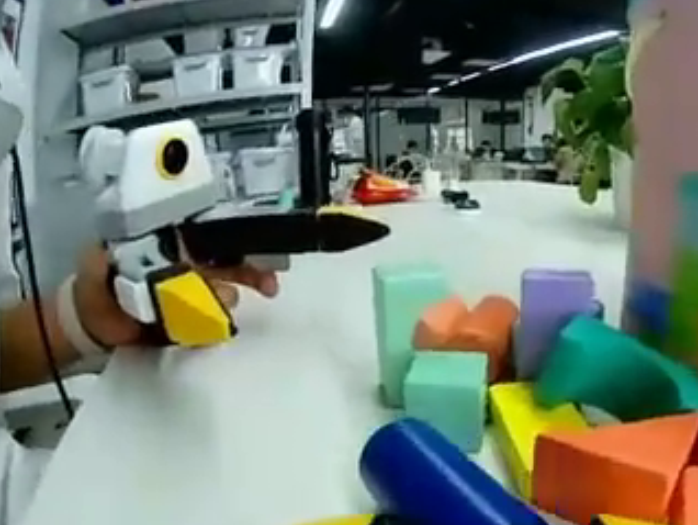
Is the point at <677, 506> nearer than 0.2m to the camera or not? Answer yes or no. Yes
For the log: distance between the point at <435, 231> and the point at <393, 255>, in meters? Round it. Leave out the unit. 0.16
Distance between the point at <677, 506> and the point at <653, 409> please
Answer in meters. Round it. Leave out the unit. 0.05
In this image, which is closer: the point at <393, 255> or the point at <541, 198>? point at <393, 255>
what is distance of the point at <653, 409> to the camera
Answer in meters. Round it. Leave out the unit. 0.13
